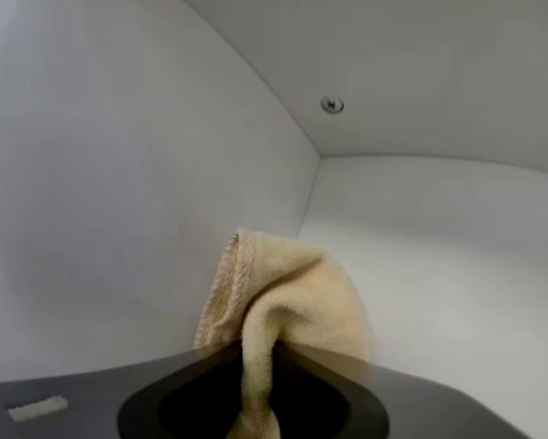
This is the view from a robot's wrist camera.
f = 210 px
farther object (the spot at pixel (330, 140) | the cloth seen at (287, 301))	the spot at pixel (330, 140)
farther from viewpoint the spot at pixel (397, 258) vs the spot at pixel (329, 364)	the spot at pixel (397, 258)
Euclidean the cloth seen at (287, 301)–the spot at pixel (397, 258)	0.084 m
